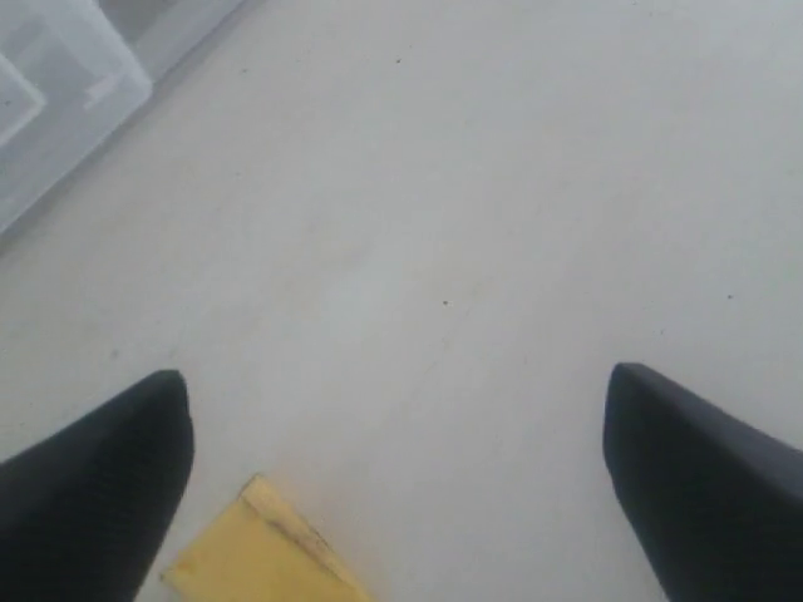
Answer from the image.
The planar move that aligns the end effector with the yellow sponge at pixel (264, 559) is 0.045 m left and 0.084 m down.
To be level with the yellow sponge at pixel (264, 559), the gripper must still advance 0.053 m.
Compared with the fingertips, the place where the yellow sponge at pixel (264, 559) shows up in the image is lower.
